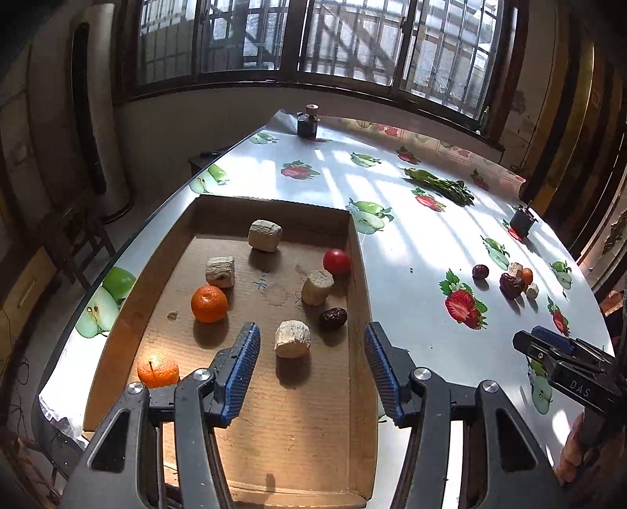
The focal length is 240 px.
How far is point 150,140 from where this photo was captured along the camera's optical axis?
4.069ft

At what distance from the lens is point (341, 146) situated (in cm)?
58.5

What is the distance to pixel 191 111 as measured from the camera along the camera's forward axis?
1126 mm

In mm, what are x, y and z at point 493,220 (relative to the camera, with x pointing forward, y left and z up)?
(443, -426, 103)

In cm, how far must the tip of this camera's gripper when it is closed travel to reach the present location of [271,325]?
8.6

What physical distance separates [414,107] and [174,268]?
53.00 inches

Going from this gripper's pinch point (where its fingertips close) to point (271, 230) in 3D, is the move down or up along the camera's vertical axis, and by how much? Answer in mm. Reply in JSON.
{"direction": "up", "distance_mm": 69}

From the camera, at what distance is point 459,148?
58.6cm

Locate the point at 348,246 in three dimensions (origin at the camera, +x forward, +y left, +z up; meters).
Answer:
(0.277, -0.042, 0.021)

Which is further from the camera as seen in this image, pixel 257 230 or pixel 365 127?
pixel 365 127

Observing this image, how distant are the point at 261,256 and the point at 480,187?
69.5cm

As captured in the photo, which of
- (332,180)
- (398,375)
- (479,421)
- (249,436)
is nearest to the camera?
(479,421)

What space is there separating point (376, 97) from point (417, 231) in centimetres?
107.4

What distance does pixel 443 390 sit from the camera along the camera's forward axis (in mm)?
65

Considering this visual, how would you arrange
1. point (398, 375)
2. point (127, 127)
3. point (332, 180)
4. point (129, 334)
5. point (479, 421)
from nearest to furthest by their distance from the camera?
point (479, 421) < point (398, 375) < point (129, 334) < point (332, 180) < point (127, 127)

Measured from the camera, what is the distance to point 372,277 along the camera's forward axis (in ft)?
0.884

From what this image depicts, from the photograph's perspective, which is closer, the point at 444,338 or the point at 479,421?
the point at 479,421

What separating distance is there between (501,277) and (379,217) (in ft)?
0.713

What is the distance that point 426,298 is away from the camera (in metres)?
0.256

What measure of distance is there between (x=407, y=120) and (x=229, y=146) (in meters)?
1.019

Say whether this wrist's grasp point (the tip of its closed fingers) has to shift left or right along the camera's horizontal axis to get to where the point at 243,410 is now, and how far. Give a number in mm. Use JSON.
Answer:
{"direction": "left", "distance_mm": 52}

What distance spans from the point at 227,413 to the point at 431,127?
1.448 metres

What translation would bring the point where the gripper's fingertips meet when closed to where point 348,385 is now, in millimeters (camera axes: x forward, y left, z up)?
(48, -30, -65)

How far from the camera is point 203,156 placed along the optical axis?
108.9 centimetres

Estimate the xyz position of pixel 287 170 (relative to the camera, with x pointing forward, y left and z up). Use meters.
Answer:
(0.438, 0.048, 0.180)

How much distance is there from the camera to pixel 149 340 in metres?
0.174

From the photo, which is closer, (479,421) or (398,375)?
(479,421)
